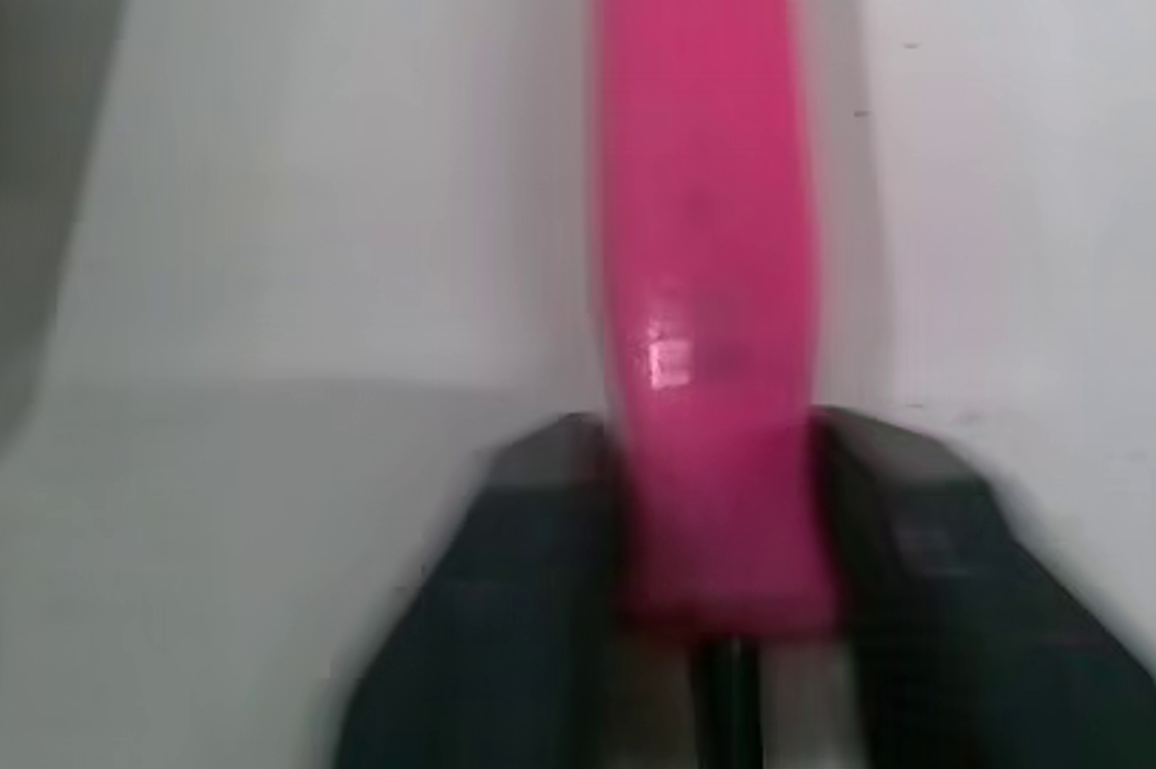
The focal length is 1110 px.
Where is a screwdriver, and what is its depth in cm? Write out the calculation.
Position in the image: (684, 103)
Edges: (620, 413), (810, 401)
Size in pixels = sqrt((810 - 620)**2 + (413 - 401)**2) = 190 px
Physical size ~ 1.6 cm
Depth = focal length * physical size / size in pixels = 1110 * 1.6 / 190 = 9.3 cm
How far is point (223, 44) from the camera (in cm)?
12.5
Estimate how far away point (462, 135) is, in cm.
12.1
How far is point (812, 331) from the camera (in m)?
0.098
